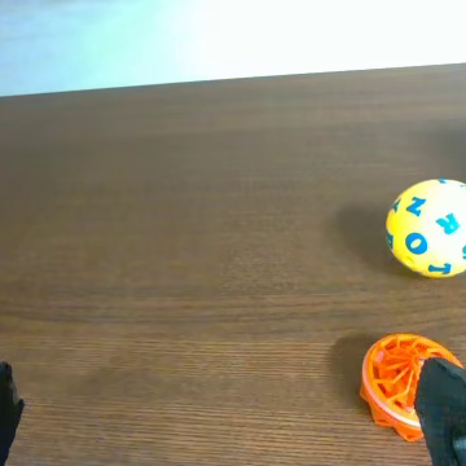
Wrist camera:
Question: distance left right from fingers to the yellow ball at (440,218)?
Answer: right: 13.3 centimetres

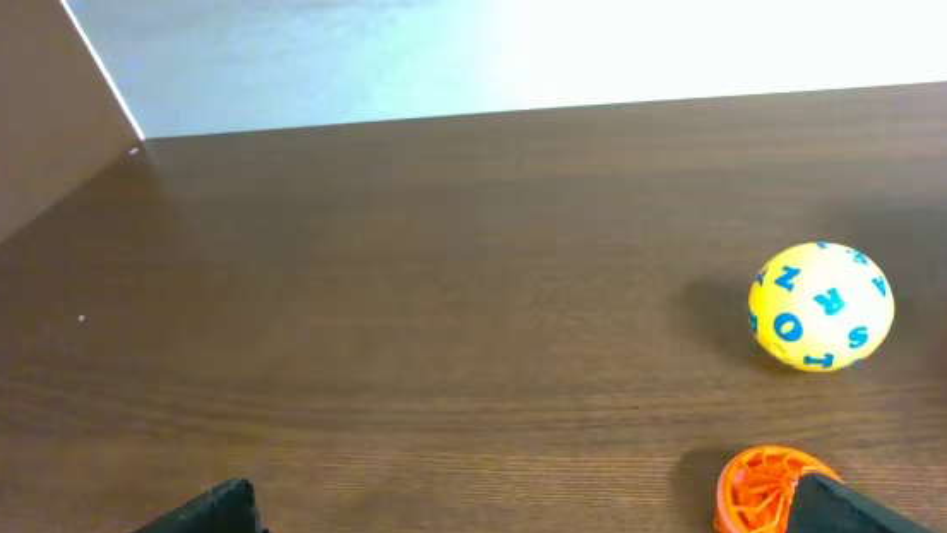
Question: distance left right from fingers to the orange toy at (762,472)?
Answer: right: 9.6 centimetres

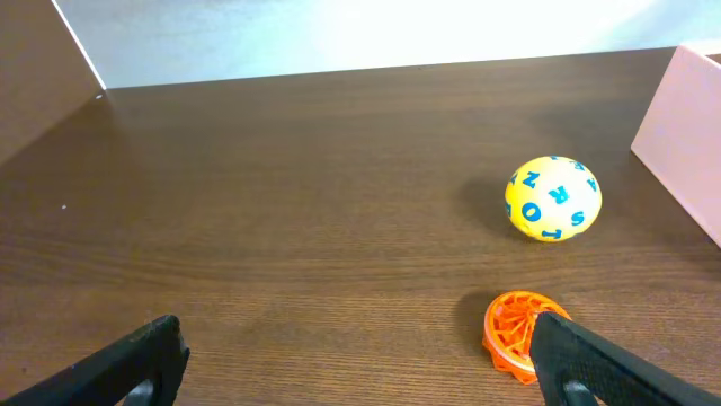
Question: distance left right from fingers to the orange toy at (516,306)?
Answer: right: 9.6 centimetres

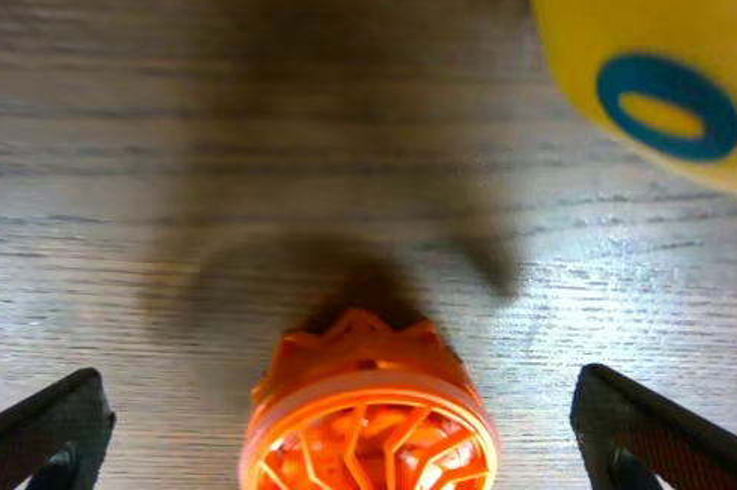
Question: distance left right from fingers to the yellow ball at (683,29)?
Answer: right: 3.0 centimetres

